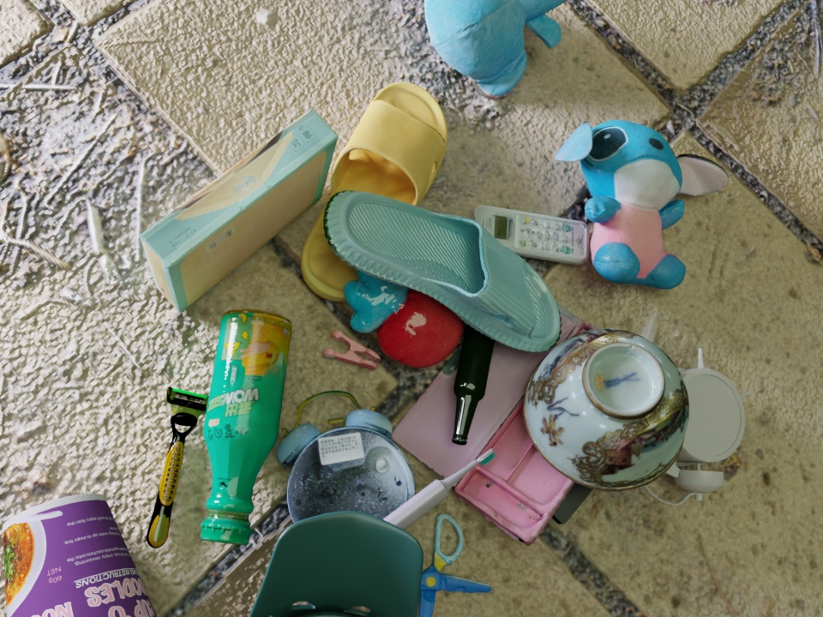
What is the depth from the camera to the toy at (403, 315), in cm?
78.3
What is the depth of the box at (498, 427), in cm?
80.6
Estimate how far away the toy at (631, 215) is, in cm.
86.3
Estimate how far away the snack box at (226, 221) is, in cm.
73.6
